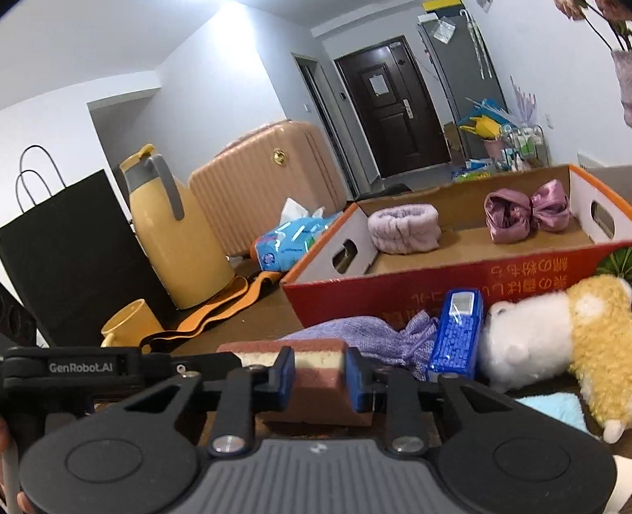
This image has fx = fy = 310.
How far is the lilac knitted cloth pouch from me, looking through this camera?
The z-distance from the camera to the lilac knitted cloth pouch is 0.199 m.

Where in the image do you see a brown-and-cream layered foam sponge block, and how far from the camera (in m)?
[315, 377], 0.154 m

